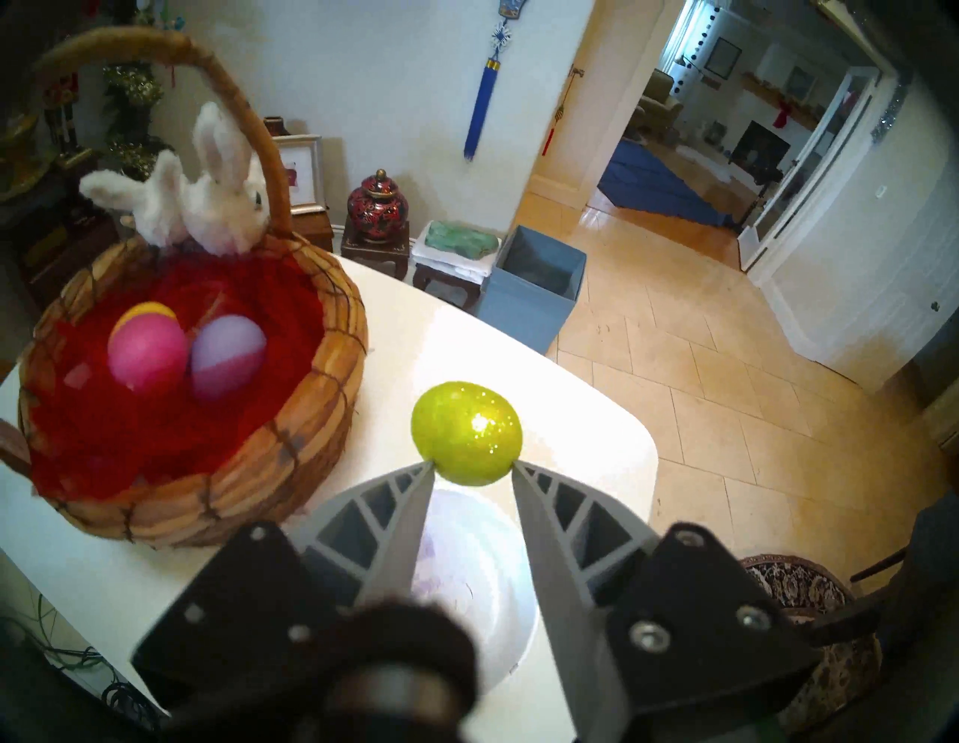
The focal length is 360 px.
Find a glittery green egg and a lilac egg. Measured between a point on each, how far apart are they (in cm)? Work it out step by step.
Glittery green egg: pixel (466, 433), depth ≈ 11.2 cm
Lilac egg: pixel (229, 355), depth ≈ 18.3 cm
Gap across the image ≈ 13.0 cm
Depth gap = 18.3 − 11.2 = 7.1 cm
Total distance = √(gap across the image² + depth gap²) = √(13.0² + 7.1²) = 14.8 cm
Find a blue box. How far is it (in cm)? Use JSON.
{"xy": [534, 290], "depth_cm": 129.2}
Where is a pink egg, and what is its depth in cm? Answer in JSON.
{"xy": [148, 350], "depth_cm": 15.4}
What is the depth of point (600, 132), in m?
2.19
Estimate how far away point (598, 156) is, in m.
2.31
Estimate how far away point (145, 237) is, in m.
0.21
